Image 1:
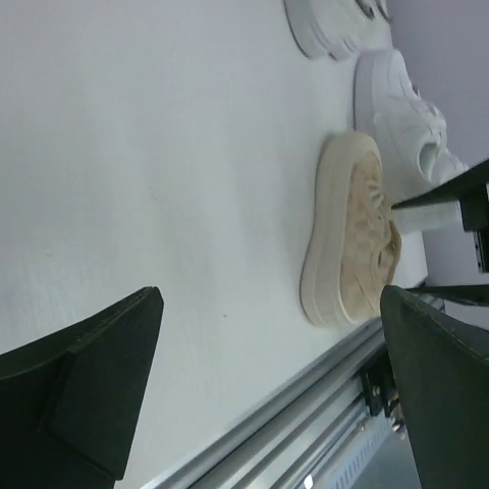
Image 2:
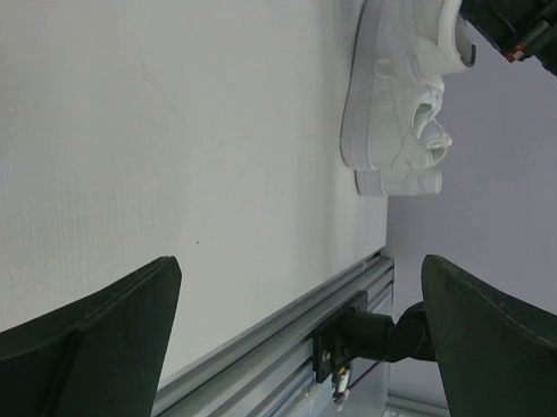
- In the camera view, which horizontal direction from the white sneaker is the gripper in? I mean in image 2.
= left
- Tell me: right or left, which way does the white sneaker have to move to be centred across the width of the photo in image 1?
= left
